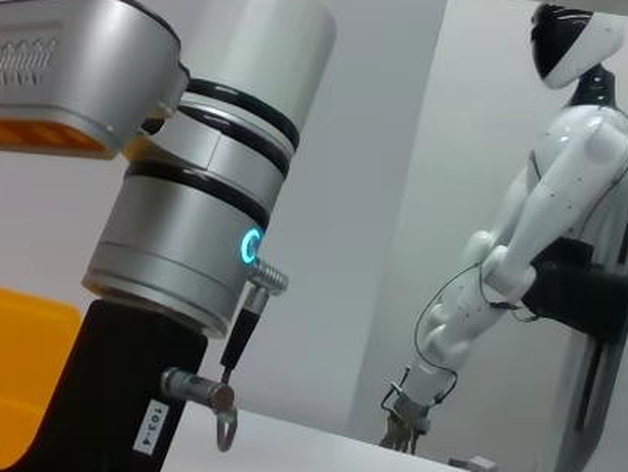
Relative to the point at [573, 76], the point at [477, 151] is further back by 0.5 metres.
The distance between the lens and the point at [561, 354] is 2.7 metres.
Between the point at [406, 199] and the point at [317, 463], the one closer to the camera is the point at [317, 463].
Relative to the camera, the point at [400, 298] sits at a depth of 2.7 metres.
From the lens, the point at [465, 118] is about 2.7 metres away.
